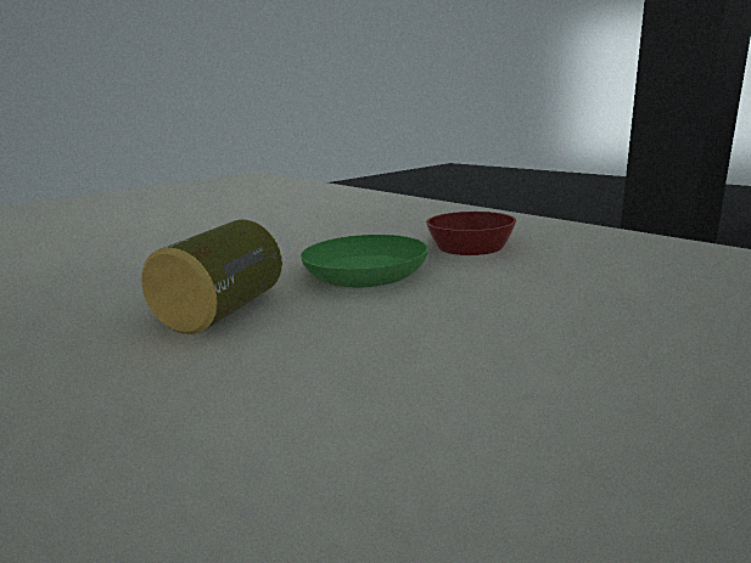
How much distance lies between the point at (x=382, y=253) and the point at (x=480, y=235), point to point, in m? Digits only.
0.111
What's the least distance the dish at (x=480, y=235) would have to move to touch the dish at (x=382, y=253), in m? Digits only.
0.031
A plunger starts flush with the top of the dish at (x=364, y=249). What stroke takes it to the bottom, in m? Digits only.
0.021
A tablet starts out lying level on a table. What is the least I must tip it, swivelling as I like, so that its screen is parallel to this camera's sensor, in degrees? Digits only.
71
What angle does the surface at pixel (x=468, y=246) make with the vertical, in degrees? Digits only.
27
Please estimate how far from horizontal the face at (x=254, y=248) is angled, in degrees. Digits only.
59
